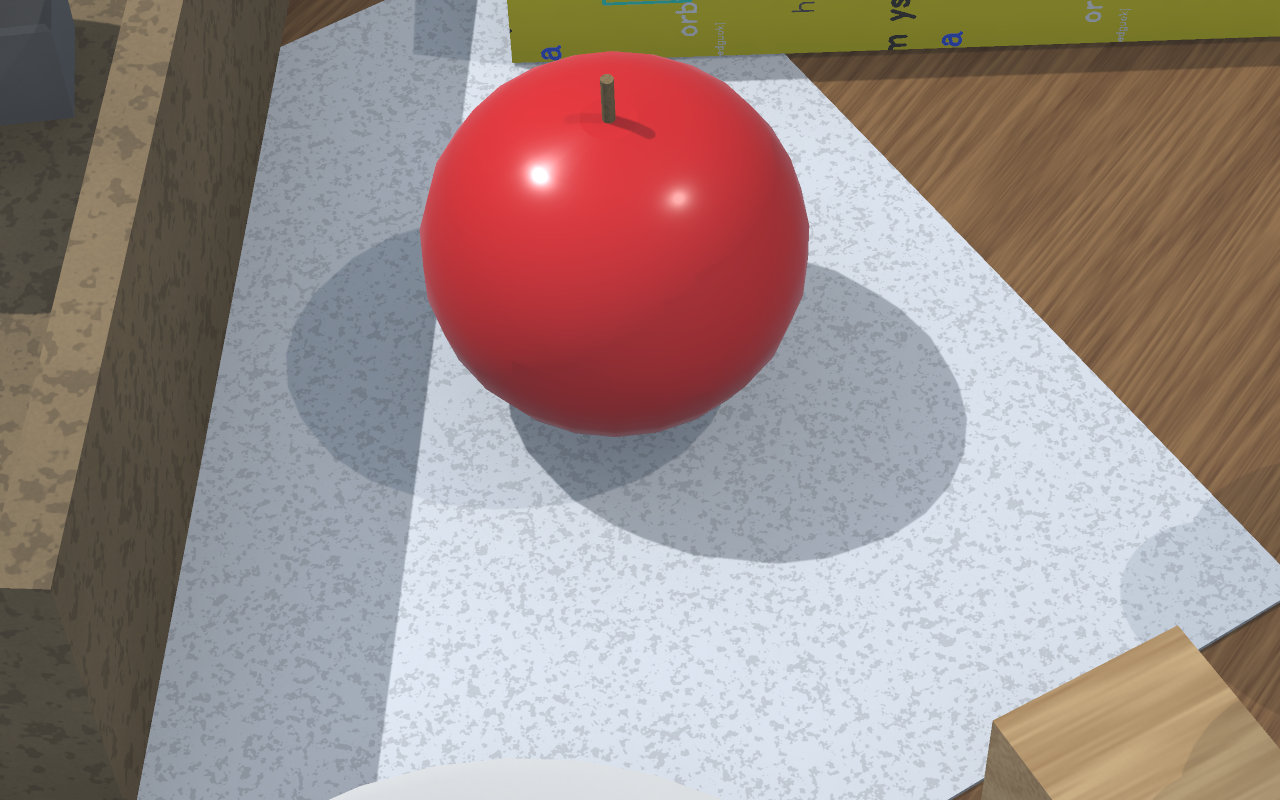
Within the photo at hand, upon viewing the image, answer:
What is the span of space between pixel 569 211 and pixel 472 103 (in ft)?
0.376

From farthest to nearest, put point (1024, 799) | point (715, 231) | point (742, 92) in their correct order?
point (742, 92) > point (715, 231) > point (1024, 799)

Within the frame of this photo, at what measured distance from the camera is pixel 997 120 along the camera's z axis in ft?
1.943

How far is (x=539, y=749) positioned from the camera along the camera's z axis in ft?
1.627

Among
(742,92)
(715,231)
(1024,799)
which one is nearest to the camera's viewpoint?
(1024,799)

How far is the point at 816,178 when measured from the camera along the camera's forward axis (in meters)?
0.582

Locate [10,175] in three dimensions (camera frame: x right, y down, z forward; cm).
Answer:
(-13.5, -4.8, 58.4)

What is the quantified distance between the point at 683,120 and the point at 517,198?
1.34 inches

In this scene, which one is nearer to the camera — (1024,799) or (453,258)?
(1024,799)

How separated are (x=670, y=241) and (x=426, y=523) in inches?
3.14

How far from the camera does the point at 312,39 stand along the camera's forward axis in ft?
2.007

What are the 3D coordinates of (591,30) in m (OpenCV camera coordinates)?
(-0.011, -0.081, 0.597)

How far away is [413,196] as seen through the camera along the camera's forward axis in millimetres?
581

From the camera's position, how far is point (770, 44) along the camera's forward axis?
602 mm

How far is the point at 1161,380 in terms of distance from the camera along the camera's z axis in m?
0.546

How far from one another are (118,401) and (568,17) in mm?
167

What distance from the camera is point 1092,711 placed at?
1.493 ft

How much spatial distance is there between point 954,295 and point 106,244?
0.590ft

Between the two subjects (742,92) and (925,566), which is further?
(742,92)

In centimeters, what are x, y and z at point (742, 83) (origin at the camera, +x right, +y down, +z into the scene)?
(2.3, -7.0, 60.0)

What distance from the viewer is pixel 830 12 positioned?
1.951ft

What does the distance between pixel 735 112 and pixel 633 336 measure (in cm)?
4.9
